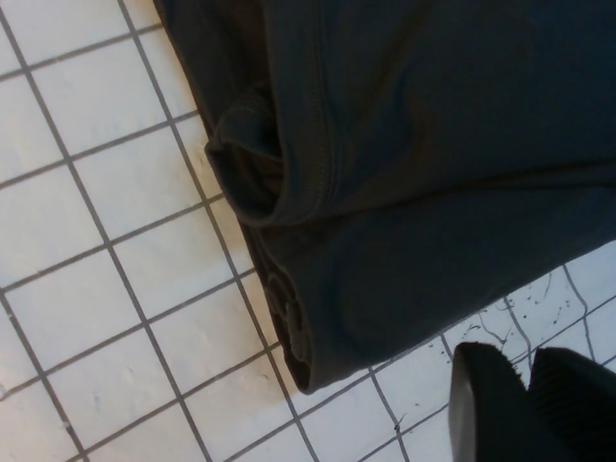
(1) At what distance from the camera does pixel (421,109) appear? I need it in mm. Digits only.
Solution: 263
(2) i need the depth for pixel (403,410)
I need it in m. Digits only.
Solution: 0.323
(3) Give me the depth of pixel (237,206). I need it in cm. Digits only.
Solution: 25.8
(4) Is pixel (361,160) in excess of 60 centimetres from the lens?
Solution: nope
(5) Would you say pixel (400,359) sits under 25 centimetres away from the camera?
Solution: nope
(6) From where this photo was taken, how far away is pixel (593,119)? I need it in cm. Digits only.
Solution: 30.6
